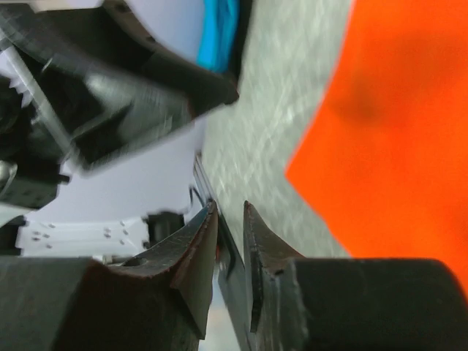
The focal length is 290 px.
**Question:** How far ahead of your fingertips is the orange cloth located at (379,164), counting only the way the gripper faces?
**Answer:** Approximately 0.052 m.

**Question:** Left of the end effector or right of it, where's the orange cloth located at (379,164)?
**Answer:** From what I can see, right.

